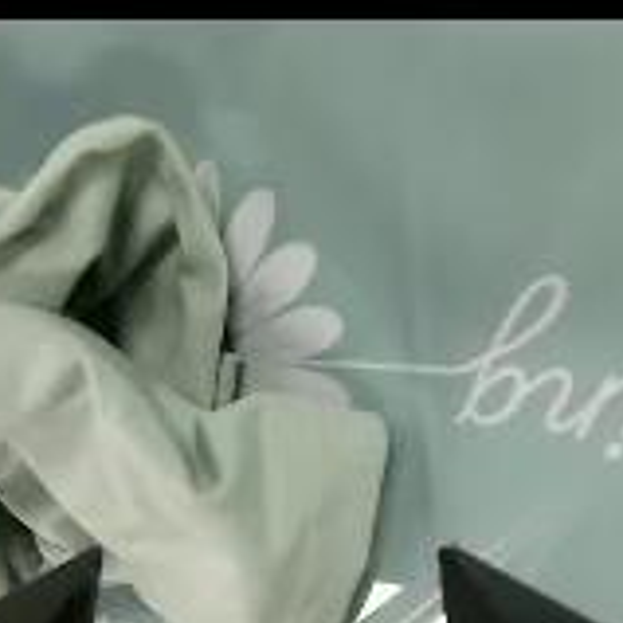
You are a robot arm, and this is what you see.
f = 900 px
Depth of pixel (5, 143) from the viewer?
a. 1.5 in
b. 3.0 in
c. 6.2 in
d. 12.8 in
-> d.
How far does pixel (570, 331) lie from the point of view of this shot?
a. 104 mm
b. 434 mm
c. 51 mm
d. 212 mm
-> d.
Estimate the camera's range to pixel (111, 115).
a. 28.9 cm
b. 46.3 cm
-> a.
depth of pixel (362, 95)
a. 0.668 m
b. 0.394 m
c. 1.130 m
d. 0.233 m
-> d.
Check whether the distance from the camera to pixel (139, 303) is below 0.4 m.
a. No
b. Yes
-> b.
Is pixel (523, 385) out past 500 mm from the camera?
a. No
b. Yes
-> a.
